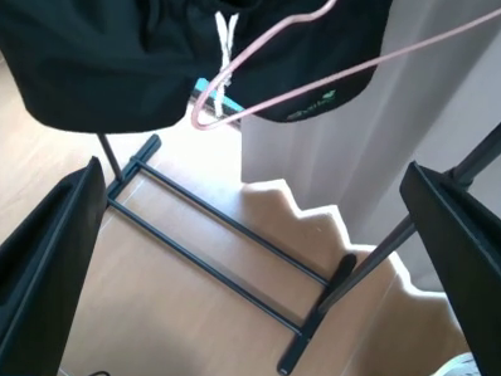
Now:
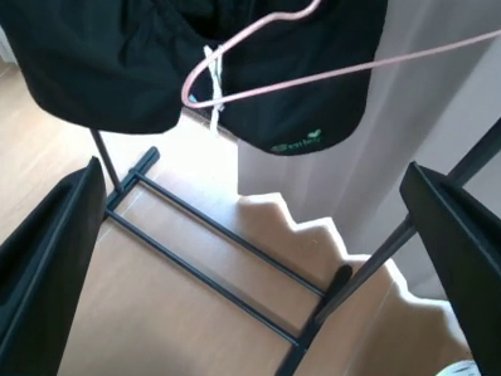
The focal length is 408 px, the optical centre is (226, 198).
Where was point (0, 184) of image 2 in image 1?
[1, 172]
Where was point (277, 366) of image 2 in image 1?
[280, 356]
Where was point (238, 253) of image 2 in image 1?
[242, 242]
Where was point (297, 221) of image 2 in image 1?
[302, 209]
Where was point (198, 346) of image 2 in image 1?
[200, 336]
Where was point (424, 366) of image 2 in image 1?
[428, 356]
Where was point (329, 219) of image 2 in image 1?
[334, 207]
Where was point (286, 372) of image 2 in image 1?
[289, 362]
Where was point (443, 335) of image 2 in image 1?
[447, 327]
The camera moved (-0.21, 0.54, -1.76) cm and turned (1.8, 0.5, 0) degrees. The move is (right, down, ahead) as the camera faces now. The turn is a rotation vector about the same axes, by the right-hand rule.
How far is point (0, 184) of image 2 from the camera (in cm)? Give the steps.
Match in image 1: (1, 172)
Lens distortion: small
Corrected for the turn = (1, 172) rotated by (-1.8, -0.5, 0) degrees = (-3, 185)
Disparity in x = -3 - 0 = -3 px, too small to triangulate
Depth by eye: about 136.2 cm
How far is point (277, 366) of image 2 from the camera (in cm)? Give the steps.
Match in image 1: (280, 356)
Lens distortion: small
Corrected for the turn = (280, 356) rotated by (-1.8, -0.5, 0) degrees = (277, 371)
Disparity in y = 371 - 366 = 5 px, too small to triangulate
Depth by eye: about 113.4 cm
